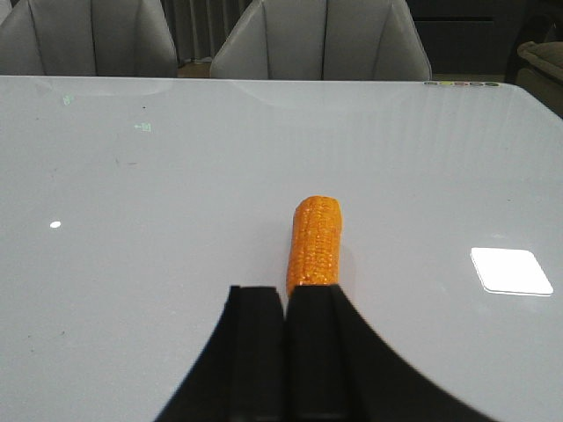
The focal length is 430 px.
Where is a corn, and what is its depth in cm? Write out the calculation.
Pixel: (316, 242)
Endpoints: (291, 245), (339, 248)
Apparent span = sqrt((339 - 291)^2 + (248 - 245)^2) = 48 px
Physical span: about 3.9 cm
Depth = focal length * physical span / apparent span = 430 * 3.9 / 48 = 34.9 cm
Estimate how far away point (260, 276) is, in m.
0.37
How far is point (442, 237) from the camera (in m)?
0.41
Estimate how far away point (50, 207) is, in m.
0.47
